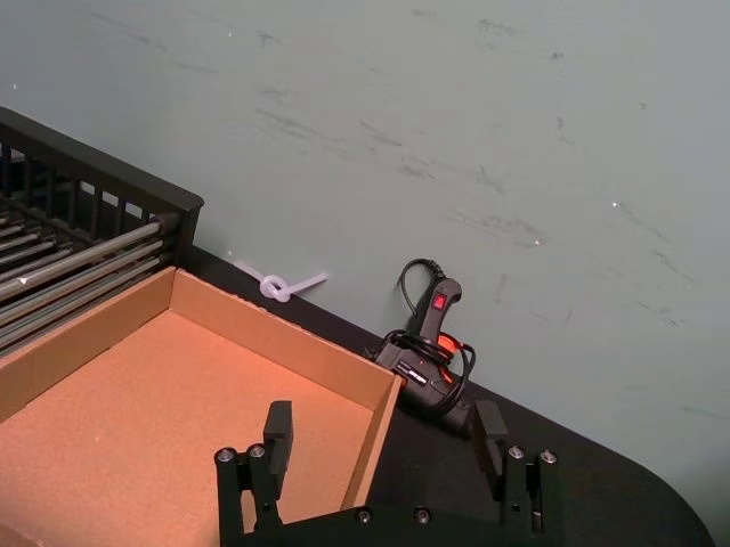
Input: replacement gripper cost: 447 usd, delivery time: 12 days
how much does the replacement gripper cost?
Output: 447 usd
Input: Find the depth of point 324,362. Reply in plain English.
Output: It's 13.7 inches away.
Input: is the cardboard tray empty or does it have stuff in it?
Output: it looks empty in the part that's in view.
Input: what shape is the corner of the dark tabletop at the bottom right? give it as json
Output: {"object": "tabletop corner", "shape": "rounded"}
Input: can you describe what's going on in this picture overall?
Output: a black gripper is held over a dark surface next to a plain wall with scuff marks. there's a shallow cardboard box on the left, with a dark rack or frame with metal bars behind it. a black corded tool with a red switch and a pale strip tied in a knot are by the wall.
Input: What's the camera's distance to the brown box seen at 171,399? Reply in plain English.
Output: It's about 11.6 inches away.
